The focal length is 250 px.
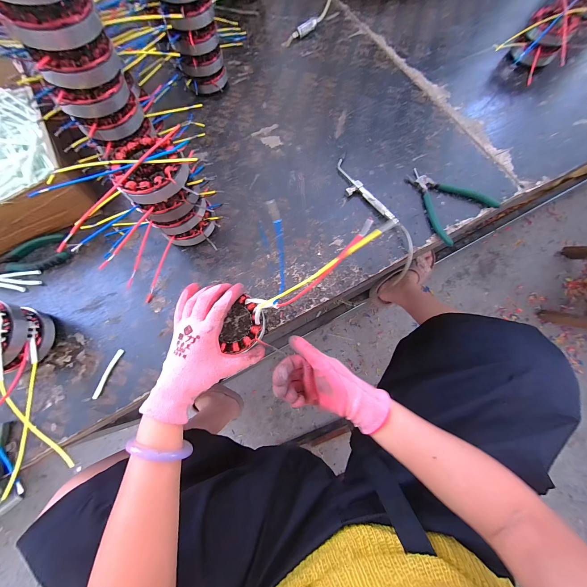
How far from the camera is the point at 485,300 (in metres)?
0.938

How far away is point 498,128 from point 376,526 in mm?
706

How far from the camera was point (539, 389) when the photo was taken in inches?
14.53

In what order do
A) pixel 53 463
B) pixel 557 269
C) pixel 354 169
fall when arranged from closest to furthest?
pixel 354 169 → pixel 53 463 → pixel 557 269

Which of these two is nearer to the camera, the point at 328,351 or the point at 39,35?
the point at 39,35

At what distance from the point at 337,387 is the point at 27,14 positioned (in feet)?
1.632

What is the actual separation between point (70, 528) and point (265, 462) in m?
0.256

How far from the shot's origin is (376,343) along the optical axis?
0.900m

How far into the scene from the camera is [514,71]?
0.545 meters

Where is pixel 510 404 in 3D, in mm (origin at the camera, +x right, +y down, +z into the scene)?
(326, 167, 376)

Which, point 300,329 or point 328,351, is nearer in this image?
point 300,329

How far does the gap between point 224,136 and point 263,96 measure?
13.3cm

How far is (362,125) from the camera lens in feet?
1.621

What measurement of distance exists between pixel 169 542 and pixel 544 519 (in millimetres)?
380

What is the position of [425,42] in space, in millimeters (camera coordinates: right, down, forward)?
(299, -571, 569)

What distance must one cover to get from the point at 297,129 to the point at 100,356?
518 mm

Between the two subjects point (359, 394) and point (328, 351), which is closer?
point (359, 394)

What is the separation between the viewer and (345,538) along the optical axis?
312 mm

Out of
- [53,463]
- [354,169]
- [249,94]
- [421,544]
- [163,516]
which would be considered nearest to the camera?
[163,516]

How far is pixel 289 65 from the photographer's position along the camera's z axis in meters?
0.550

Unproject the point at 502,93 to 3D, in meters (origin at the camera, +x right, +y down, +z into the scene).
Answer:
(0.441, -0.423, 0.528)

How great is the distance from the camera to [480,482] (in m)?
0.279

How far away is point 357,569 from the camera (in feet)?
0.888
